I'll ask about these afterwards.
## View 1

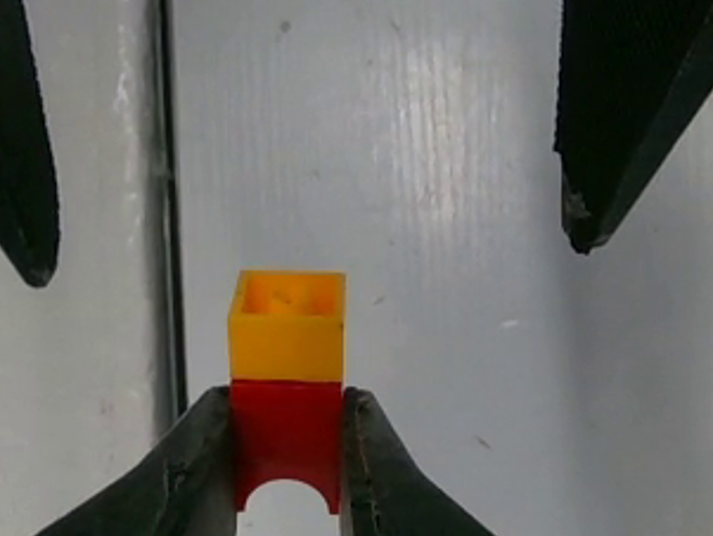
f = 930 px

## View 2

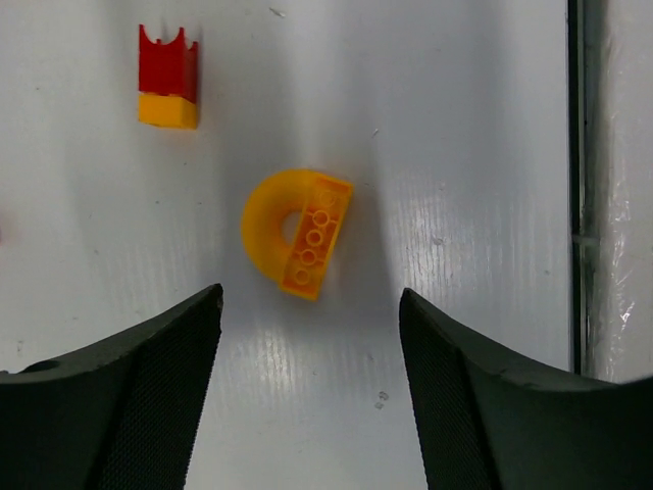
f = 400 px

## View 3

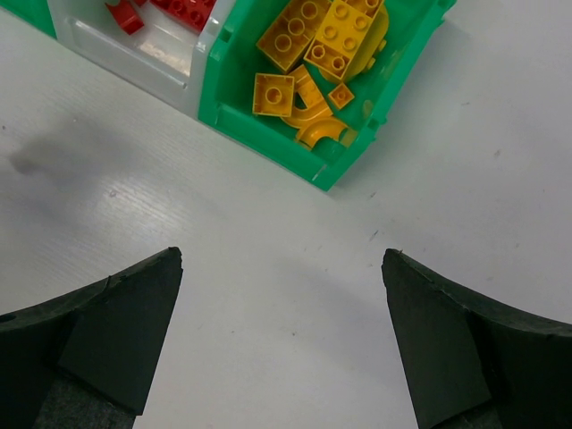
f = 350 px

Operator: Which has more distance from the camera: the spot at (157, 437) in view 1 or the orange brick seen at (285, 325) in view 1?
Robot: The spot at (157, 437) in view 1.
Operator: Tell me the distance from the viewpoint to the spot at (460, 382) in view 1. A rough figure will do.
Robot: 31 cm.
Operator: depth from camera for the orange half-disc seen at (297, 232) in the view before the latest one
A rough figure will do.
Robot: 16 cm.
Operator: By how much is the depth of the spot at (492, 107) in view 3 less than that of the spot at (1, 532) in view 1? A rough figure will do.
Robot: 5 cm.
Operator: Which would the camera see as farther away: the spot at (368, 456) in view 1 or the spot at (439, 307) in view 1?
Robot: The spot at (439, 307) in view 1.
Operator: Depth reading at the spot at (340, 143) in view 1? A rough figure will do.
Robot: 33 cm.
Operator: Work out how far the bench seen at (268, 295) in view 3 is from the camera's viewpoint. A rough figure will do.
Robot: 33 cm.
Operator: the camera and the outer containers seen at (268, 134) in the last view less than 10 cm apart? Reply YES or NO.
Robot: NO.
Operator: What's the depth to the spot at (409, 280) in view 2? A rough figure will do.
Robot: 17 cm.
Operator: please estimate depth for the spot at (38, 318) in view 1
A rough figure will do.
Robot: 36 cm.
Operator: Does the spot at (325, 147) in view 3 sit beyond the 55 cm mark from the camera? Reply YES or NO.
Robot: NO.
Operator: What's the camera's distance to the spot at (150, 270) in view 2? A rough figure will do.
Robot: 17 cm.
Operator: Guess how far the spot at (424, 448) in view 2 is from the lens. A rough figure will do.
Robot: 11 cm.
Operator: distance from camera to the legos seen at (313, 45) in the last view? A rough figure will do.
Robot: 25 cm.
